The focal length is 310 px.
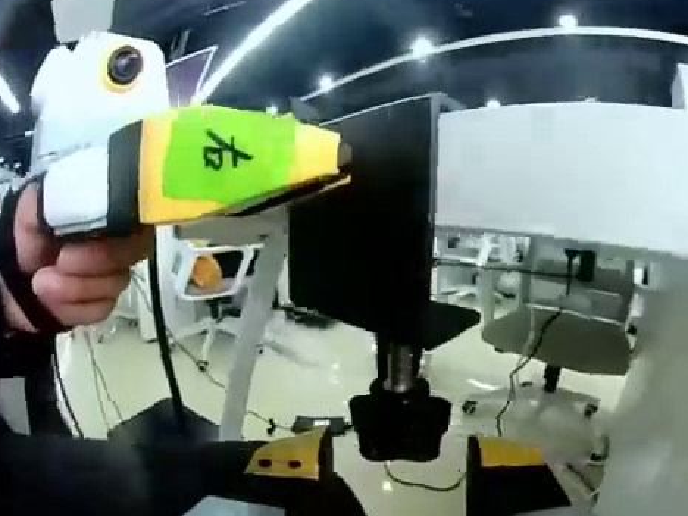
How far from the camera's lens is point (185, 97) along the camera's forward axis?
606 millimetres

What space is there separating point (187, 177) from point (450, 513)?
908 mm

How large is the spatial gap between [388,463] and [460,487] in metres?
0.24

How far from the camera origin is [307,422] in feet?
3.32

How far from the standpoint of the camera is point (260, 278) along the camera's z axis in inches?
25.09

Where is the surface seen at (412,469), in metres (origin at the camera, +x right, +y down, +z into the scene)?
(0.183, 0.646, 0.771)

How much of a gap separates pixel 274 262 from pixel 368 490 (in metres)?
0.68

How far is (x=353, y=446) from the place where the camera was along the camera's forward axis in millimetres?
904

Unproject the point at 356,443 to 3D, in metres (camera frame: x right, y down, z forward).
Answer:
(0.019, 0.623, 0.917)

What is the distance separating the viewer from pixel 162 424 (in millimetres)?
819

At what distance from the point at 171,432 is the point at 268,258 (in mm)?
715

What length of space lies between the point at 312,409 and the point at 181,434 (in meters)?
0.54

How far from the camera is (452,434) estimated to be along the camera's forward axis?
0.93 meters

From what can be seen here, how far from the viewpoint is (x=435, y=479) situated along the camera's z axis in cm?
71.2

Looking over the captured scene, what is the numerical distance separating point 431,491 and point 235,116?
37.56 inches

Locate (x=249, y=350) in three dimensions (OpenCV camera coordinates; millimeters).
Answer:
(-216, 198, 645)

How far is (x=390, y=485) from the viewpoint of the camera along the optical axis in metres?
0.71

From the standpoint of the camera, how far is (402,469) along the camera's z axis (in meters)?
0.78
